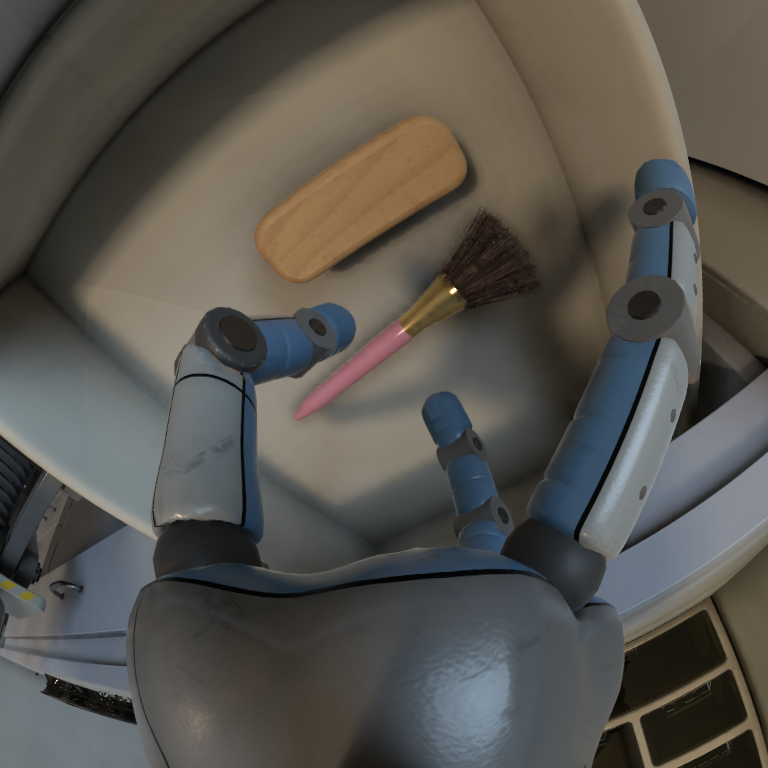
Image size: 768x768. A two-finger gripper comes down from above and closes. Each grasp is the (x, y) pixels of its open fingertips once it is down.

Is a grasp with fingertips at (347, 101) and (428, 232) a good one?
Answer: Yes

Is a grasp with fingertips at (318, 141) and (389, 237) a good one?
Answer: Yes

